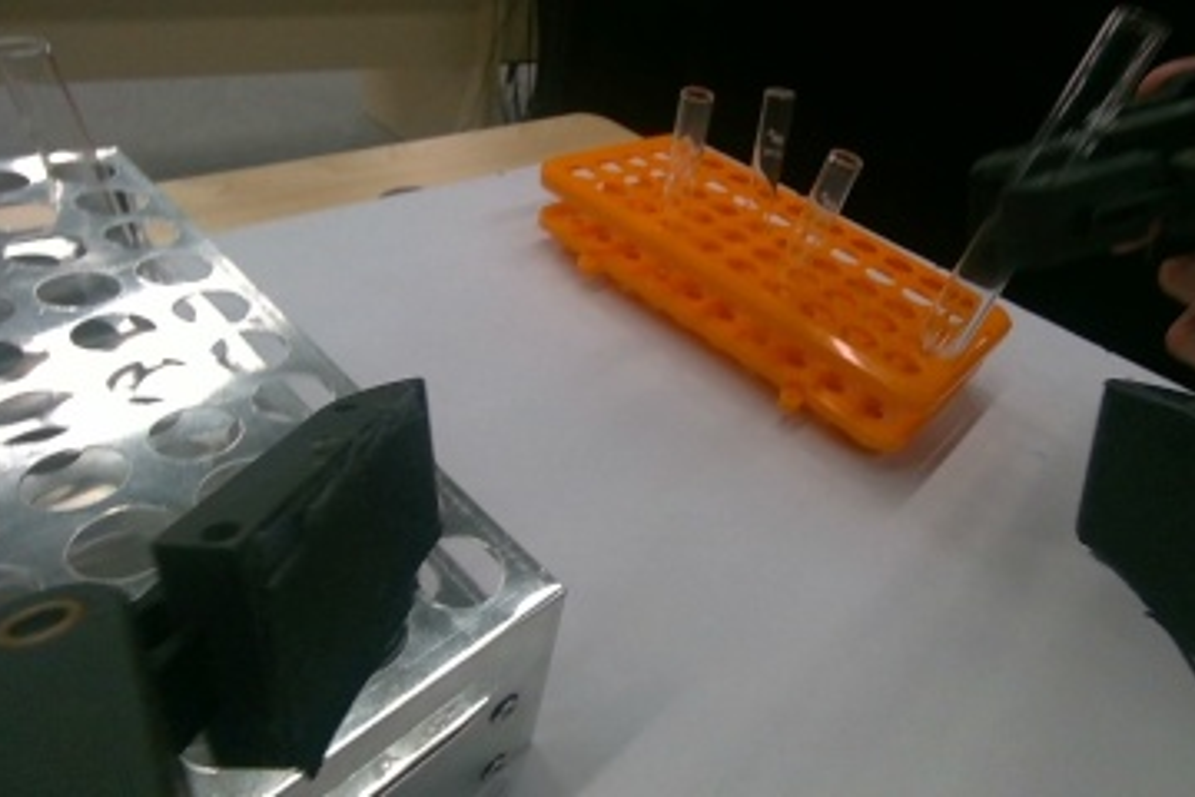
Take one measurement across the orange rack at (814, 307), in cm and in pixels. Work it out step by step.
Real size ~ 23.9 cm
Opposite edges: (541, 169), (956, 387)
Apparent size = sqrt((956 - 541)**2 + (387 - 169)**2) = 469 px
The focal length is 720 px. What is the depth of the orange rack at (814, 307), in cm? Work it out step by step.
Distance from the camera = focal length * real size / apparent size = 720 * 23.9 / 469 = 36.7 cm
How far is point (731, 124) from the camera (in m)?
1.318
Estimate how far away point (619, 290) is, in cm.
39.9
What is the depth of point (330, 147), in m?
1.919
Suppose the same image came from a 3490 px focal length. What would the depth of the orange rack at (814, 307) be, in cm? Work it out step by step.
Distance from the camera = focal length * real size / apparent size = 3490 * 23.9 / 469 = 177.8 cm
